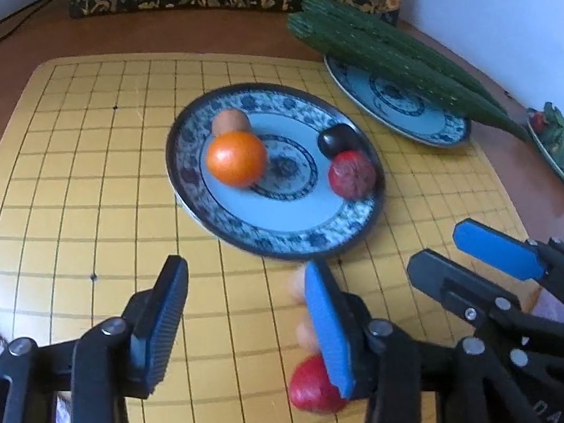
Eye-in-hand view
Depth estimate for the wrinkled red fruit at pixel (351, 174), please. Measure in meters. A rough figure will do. 0.19 m
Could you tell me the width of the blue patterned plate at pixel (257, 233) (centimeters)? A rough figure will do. 15 cm
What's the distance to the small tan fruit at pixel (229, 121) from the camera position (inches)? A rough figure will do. 8 in
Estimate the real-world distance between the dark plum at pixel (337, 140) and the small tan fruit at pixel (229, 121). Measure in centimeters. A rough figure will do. 7 cm
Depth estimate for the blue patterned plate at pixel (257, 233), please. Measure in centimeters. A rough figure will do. 18 cm
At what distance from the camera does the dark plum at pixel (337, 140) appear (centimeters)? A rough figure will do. 21 cm
